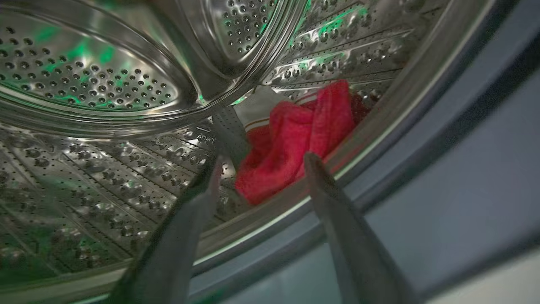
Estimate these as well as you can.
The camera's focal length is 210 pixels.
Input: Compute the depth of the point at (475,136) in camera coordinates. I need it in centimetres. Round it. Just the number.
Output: 11
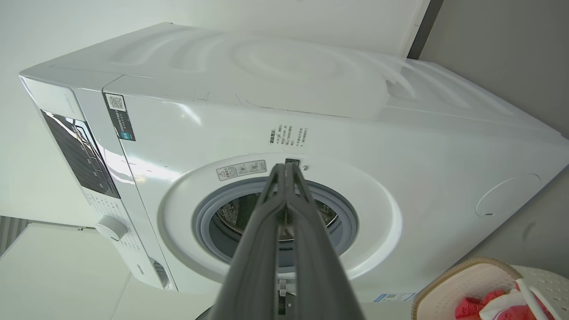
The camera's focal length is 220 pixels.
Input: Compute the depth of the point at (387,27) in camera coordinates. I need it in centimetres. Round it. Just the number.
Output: 75
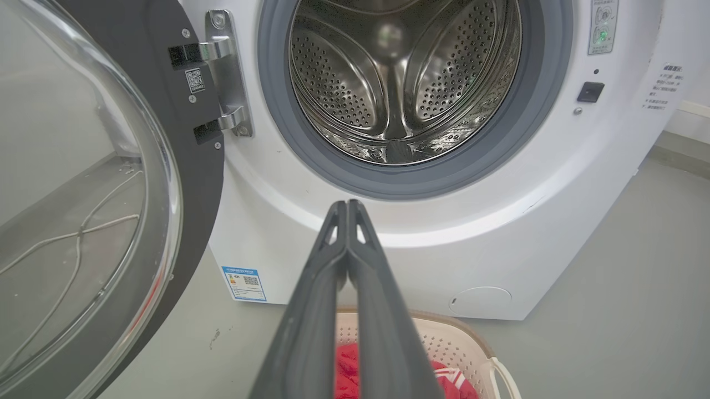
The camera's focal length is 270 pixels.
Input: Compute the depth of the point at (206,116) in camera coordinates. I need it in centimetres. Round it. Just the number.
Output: 29
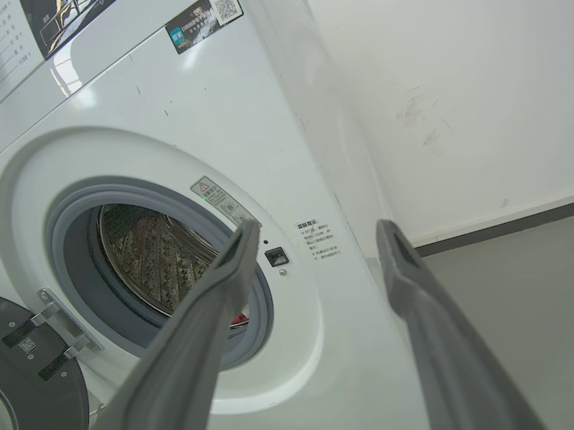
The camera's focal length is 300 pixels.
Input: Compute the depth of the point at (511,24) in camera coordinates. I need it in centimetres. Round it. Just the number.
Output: 63
